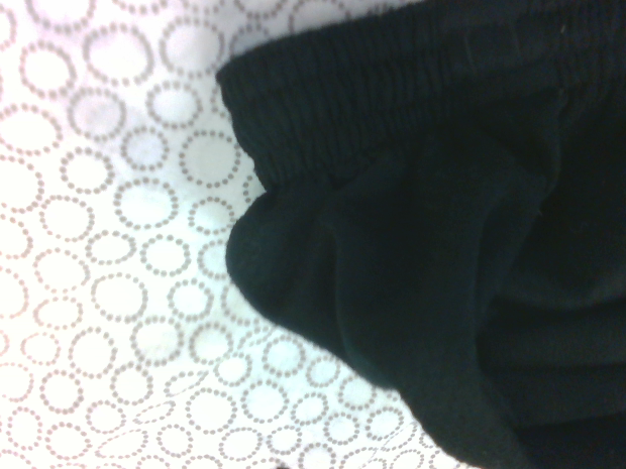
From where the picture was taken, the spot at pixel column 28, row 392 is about 18.3 cm away.
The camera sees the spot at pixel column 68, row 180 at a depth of 16.0 cm.
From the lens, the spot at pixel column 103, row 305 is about 17.5 cm away.
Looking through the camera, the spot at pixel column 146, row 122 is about 15.8 cm away.
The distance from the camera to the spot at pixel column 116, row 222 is 16.7 cm.
